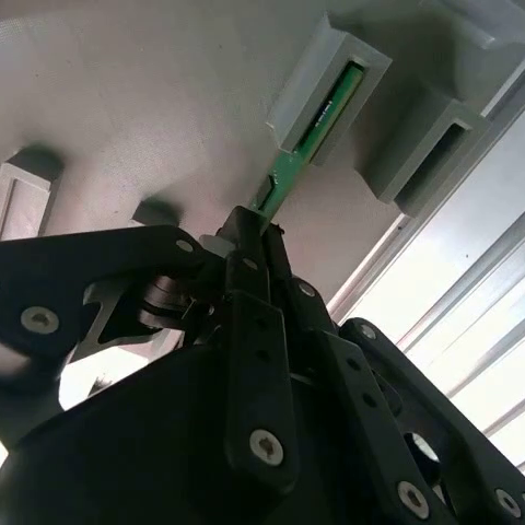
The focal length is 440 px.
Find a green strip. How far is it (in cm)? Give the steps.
Pixel: (287, 166)
Endpoints: (259, 210), (355, 66)
Span in the image = sqrt((355 - 259)^2 + (210 - 66)^2) = 173 px
True span: about 5.7 cm
Distance = focal length * true span / span in the image = 440 * 5.7 / 173 = 14.5 cm
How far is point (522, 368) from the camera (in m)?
0.209
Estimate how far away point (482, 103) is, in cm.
14.1
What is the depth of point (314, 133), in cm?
12.8
